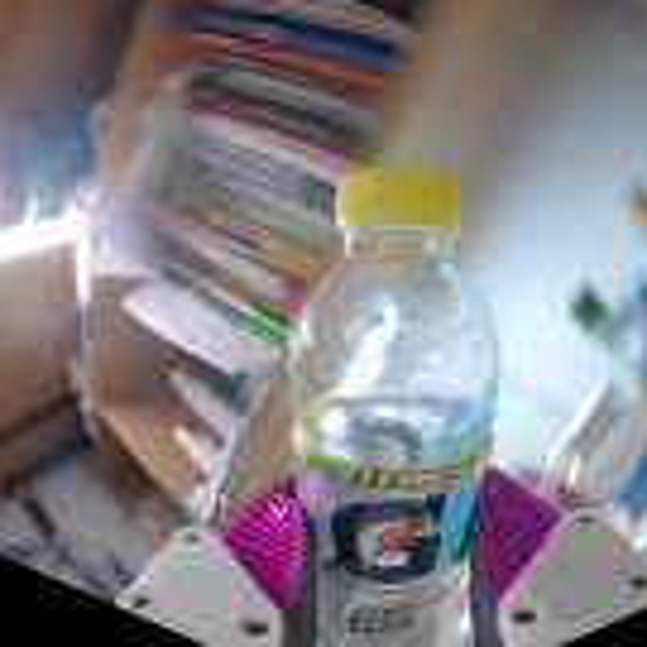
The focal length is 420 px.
Seen from the camera, the surface at (635, 462) lies at a depth of 36.9 cm.
The z-distance from the camera to the bottle rise bookshelves at (256, 79) is 37.9 cm.
For the surface at (529, 242) versus the yellow cap at (400, 198), closer to the camera is the yellow cap at (400, 198).
Depth comparison of the surface at (213, 352) and the surface at (328, 467): the farther is the surface at (213, 352).
As for the surface at (505, 438) and the surface at (194, 45), the farther away is the surface at (505, 438).
The distance separating the bottle rise bookshelves at (256, 79) and the yellow cap at (400, 198) is roughly 37.2 cm.
The straight-line distance between the surface at (328, 467) and the surface at (505, 438) is 73.4 cm.
From the viewpoint of this photo, the surface at (74, 519) is 88.4 cm away.
